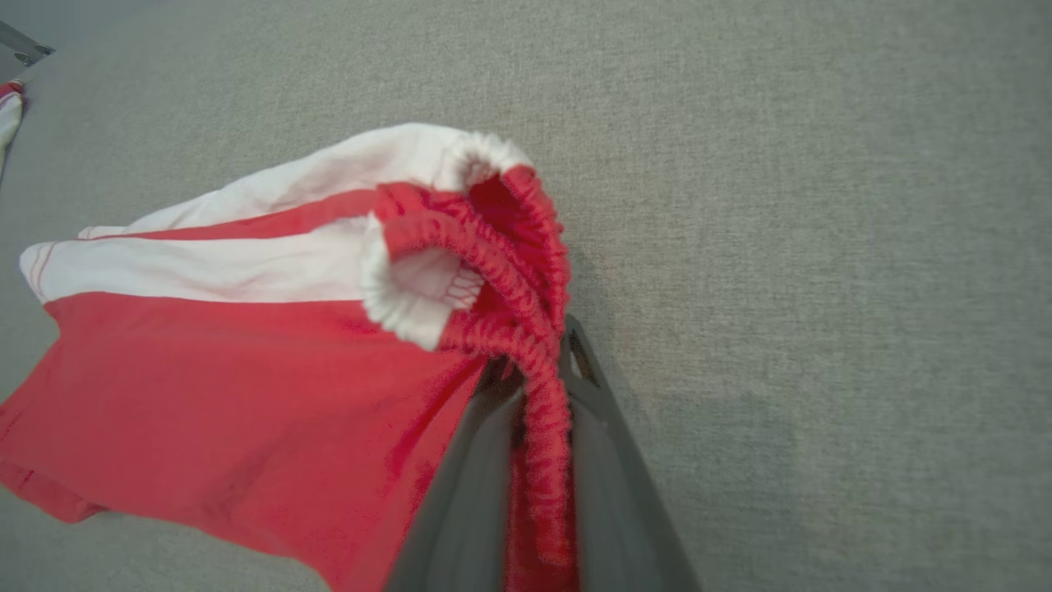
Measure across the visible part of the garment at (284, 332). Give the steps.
Physical span: about 15.3 cm
Edge pixels: (283, 165), (287, 555)
Apparent span = sqrt((287 - 283)^2 + (555 - 165)^2) = 390 px
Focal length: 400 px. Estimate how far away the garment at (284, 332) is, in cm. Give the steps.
Distance from the camera = focal length * physical span / apparent span = 400 * 15.3 / 390 = 15.7 cm
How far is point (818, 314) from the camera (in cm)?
12.5
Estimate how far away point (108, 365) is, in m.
0.173
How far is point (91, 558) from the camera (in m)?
0.188
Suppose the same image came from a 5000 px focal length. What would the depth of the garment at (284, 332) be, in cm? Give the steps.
Distance from the camera = focal length * physical span / apparent span = 5000 * 15.3 / 390 = 196.2 cm
